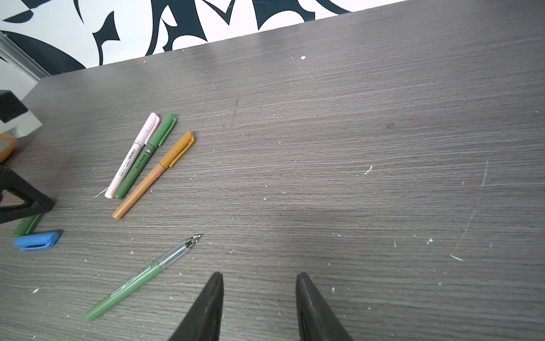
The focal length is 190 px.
Which is closest to the camera between the capped green pen at 145,156 and the uncapped green pen at 138,280?

the uncapped green pen

Which is closest to the camera between the spot at 170,291 and the blue cap at 37,239?

the spot at 170,291

Which is closest to the camera between the spot at 461,249 and the orange pen at 153,175?

the spot at 461,249

